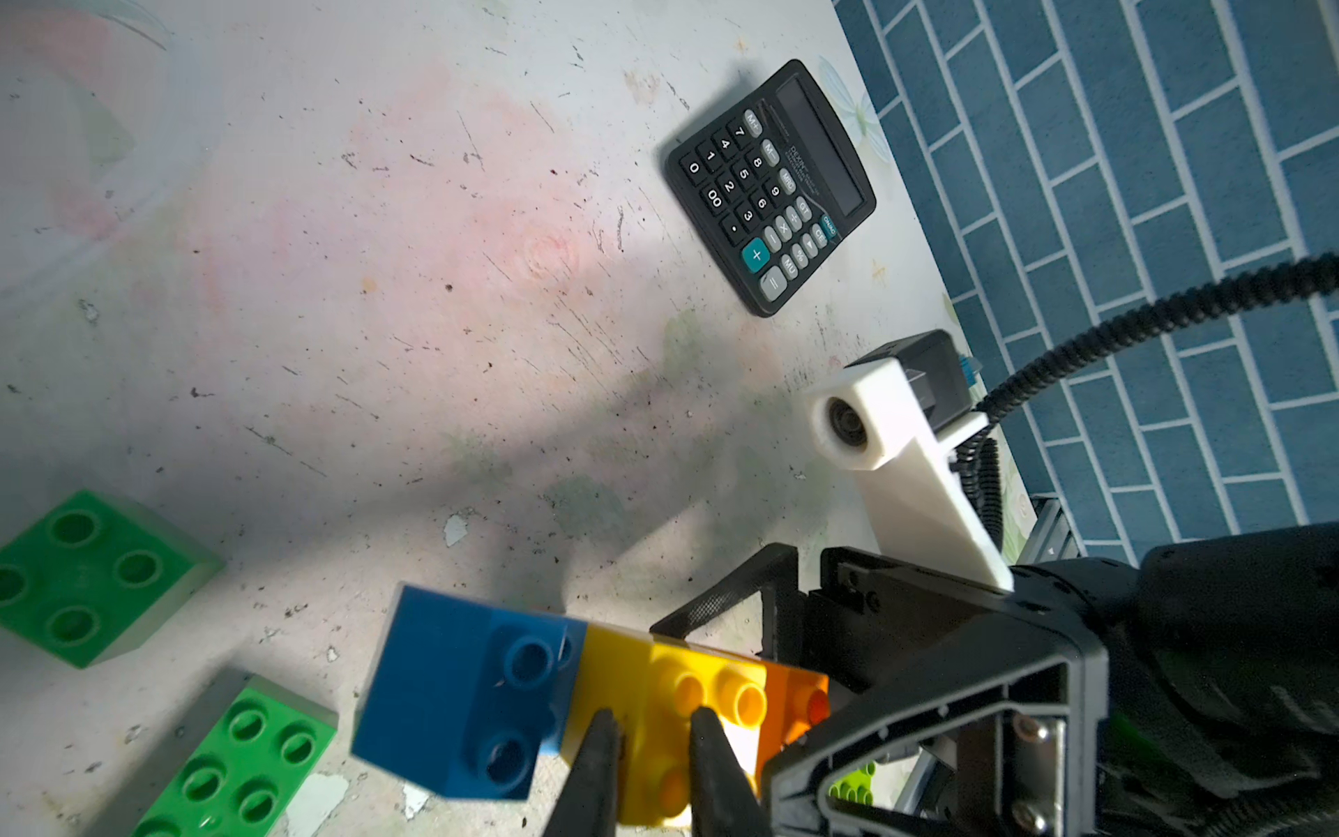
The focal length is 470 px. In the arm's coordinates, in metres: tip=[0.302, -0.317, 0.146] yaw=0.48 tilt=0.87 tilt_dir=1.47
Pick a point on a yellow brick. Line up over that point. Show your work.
Yellow brick: at (653, 695)
Spot straight below the gripper: (654, 715)
Gap right in the image ≈ -0.003 m
Gap up in the image ≈ 0.005 m
Image right, in the arm's axes = (cos(yaw), sin(yaw)) = (cos(0.48), sin(0.48)) = (0.887, 0.462)
Image up, in the arm's axes = (-sin(yaw), cos(yaw)) = (-0.462, 0.887)
Move = gap right × image right + gap up × image up = -0.003 × (0.887, 0.462) + 0.005 × (-0.462, 0.887) = (-0.005, 0.003) m
Goal = tip + move = (0.302, -0.317) + (-0.005, 0.003) = (0.297, -0.314) m
Length of the move = √((-0.005)² + 0.003²) = 0.006 m
Lined up before the move (within 0.02 m)? 0.006 < 0.02, so yes
